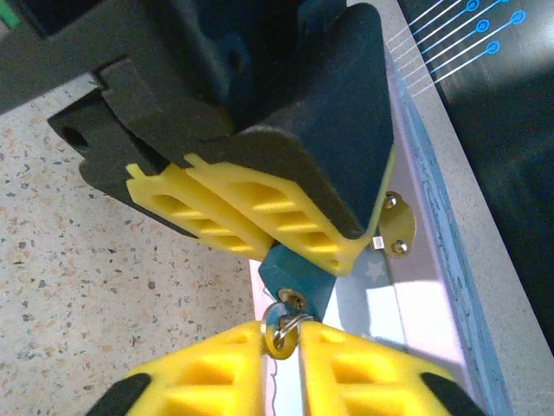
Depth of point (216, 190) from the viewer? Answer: Around 6.6 cm.
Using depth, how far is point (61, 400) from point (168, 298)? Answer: Around 5.3 cm.
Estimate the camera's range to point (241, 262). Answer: Around 18.9 cm.
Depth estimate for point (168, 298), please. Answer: Around 15.7 cm.
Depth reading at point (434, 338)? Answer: Around 10.0 cm.
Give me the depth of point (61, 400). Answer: Around 12.0 cm.
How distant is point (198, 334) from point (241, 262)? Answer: Around 4.5 cm.
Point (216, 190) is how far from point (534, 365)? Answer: Around 52.2 cm.
